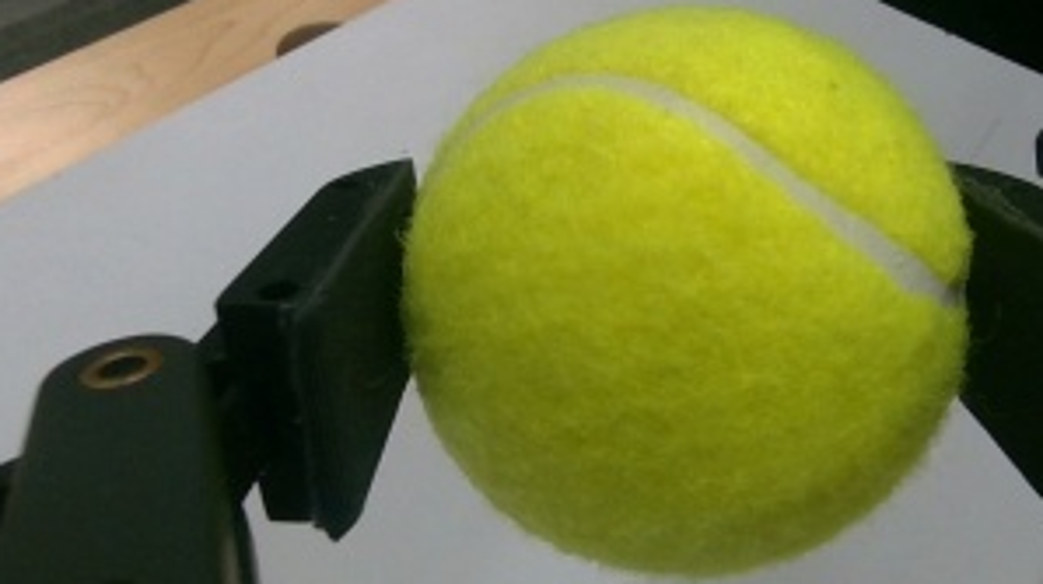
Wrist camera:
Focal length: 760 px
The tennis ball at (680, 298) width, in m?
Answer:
around 0.066 m
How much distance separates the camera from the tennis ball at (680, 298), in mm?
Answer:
around 78 mm
